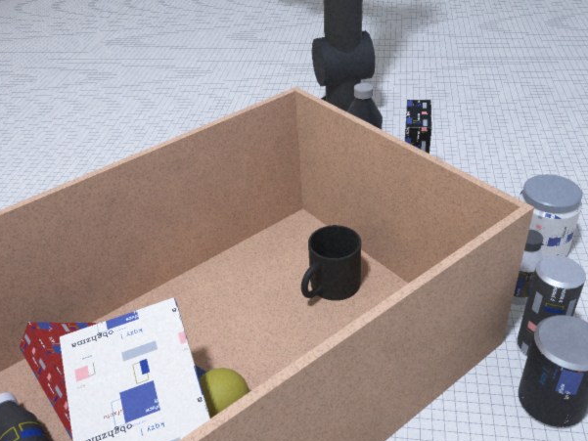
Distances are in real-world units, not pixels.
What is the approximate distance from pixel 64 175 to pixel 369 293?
647 millimetres

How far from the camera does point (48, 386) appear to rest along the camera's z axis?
0.667 metres

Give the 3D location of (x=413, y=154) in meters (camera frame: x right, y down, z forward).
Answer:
(0.145, -0.080, 0.730)

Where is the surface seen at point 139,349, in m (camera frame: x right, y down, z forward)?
(-0.163, 0.137, 0.633)

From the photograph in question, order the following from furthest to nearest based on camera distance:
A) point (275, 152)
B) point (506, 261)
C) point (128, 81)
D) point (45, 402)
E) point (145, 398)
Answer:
point (128, 81), point (275, 152), point (45, 402), point (506, 261), point (145, 398)

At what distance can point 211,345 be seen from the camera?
2.590 feet

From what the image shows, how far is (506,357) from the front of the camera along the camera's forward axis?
75.0cm

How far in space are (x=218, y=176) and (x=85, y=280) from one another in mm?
229

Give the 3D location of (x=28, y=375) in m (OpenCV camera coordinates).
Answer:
(-0.340, 0.200, 0.769)

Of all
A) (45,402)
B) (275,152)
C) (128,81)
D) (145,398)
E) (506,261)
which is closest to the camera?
(145,398)

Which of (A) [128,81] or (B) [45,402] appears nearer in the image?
(B) [45,402]

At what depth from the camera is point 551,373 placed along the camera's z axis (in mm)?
623

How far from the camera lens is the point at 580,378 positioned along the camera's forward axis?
612mm

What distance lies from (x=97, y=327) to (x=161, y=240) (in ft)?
0.696

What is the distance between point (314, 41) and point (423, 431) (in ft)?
2.464

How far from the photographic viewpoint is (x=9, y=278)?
2.367 feet

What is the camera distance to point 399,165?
29.88 inches

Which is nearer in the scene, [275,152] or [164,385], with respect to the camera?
[164,385]

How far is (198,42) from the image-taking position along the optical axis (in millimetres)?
1615

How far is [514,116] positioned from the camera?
120.7 cm

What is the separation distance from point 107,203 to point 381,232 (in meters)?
0.376

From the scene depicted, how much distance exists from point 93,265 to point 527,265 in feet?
1.855
